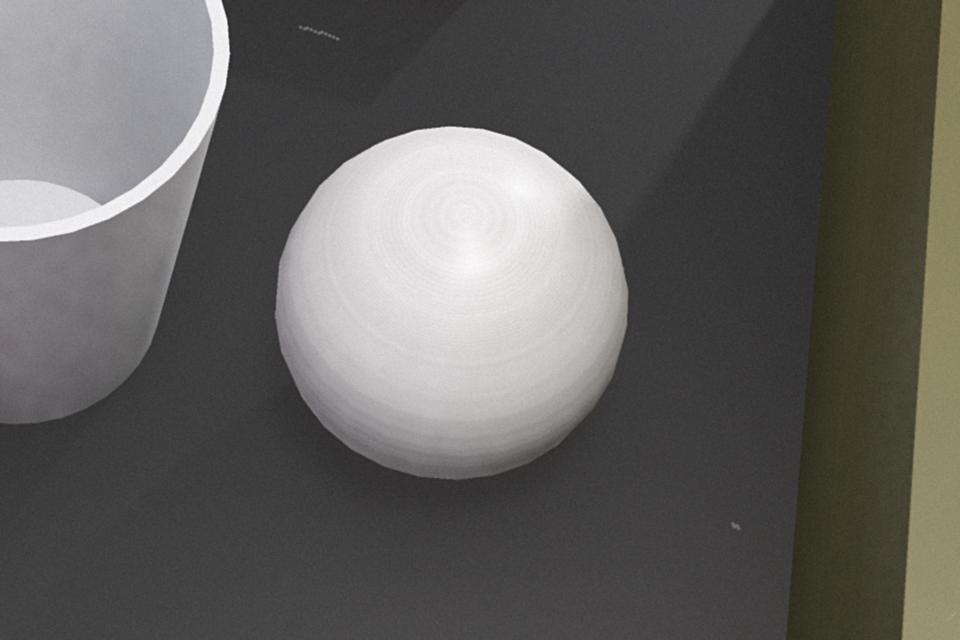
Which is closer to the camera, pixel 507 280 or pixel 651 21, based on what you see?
pixel 507 280

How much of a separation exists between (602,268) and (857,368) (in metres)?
0.07

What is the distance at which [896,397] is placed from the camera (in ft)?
2.25

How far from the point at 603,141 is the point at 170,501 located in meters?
0.13

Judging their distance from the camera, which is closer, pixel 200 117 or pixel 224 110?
pixel 200 117

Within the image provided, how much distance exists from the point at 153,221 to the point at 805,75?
0.19m

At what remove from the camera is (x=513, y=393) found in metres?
0.78

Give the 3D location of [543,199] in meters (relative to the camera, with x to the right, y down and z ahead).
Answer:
(0.013, -0.025, 0.787)

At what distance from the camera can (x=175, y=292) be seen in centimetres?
85.0

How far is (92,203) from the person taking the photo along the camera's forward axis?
0.85 meters

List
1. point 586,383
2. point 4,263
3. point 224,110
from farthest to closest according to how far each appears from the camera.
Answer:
point 224,110, point 586,383, point 4,263

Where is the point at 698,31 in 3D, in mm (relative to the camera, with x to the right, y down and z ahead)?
(51, -67, 894)

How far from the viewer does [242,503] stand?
2.712 feet

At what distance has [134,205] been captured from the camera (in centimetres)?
74.2

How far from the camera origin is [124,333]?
808 millimetres

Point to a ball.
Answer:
(451, 303)

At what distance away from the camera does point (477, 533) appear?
2.714 feet

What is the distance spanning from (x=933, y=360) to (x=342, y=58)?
0.26 m
